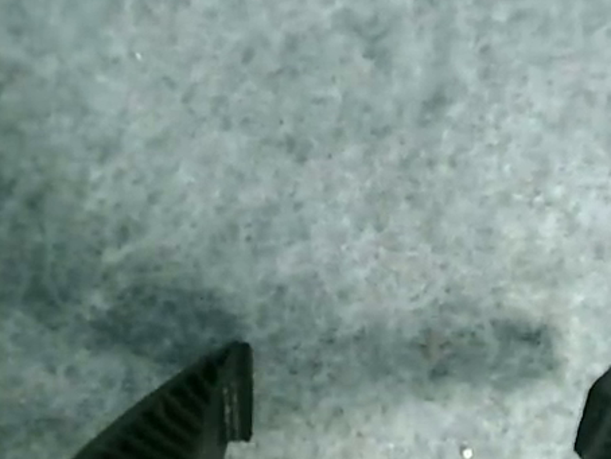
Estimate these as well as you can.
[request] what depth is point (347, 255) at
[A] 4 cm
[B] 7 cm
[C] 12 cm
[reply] C
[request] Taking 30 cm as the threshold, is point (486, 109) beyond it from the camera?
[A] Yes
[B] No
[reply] B
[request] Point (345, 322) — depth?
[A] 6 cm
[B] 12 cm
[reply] B
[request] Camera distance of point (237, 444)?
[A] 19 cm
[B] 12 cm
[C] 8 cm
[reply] B
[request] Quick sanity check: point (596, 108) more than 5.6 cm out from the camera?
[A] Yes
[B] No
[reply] A
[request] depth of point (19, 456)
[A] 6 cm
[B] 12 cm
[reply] B
